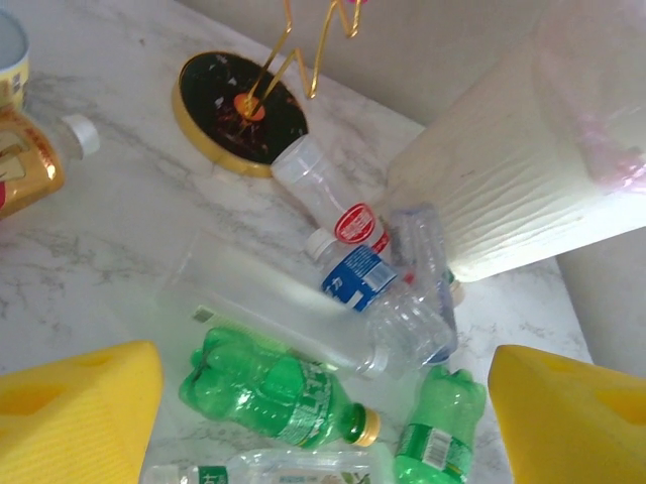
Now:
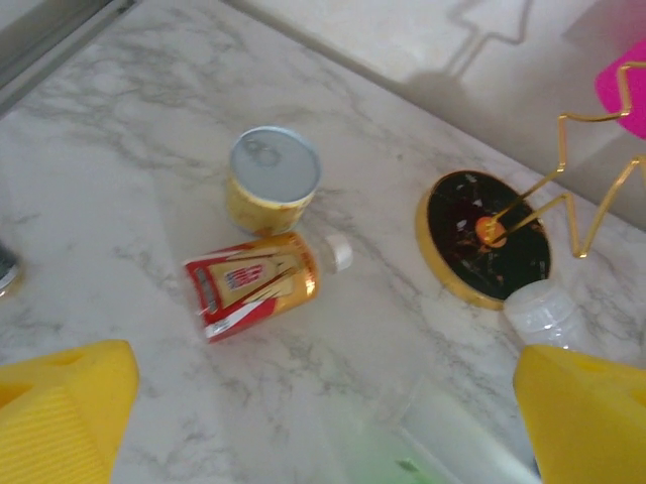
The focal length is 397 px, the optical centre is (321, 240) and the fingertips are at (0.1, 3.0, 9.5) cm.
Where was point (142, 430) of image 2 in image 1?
out of view
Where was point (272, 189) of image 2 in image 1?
out of view
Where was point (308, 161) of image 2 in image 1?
[9, 28]
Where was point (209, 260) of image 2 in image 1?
out of view
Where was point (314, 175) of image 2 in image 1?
[20, 44]
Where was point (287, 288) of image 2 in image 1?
[15, 170]
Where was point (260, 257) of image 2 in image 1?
out of view
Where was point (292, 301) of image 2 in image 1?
[29, 187]
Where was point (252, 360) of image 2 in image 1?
[2, 268]
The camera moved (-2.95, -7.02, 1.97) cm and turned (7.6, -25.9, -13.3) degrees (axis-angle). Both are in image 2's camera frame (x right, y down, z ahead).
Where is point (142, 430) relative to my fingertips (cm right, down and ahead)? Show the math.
In image 1: out of view, so can't triangulate
Depth by eye ≈ 26.7 cm
Right of the camera ≈ -12.2 cm
Down from the camera ≈ 13.0 cm
Offset = (right, down, depth) - fingertips = (-12.2, 13.0, 26.7) - (0.1, 3.0, 9.5) = (-12.3, 10.0, 17.2) cm
Would the fingertips close on that exact spot? no
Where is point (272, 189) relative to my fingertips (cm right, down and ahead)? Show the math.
In image 1: out of view, so can't triangulate
Depth by eye ≈ 30.7 cm
Right of the camera = (x - centre x) × depth / focal length = (272 - 321) × 30.7 / 397 = -3.8 cm
Down from the camera = (y - centre y) × depth / focal length = (189 - 240) × 30.7 / 397 = -3.9 cm
Offset = (right, down, depth) - fingertips = (-3.8, -3.9, 30.7) - (0.1, 3.0, 9.5) = (-3.9, -6.9, 21.2) cm
Would the fingertips close on that exact spot? no
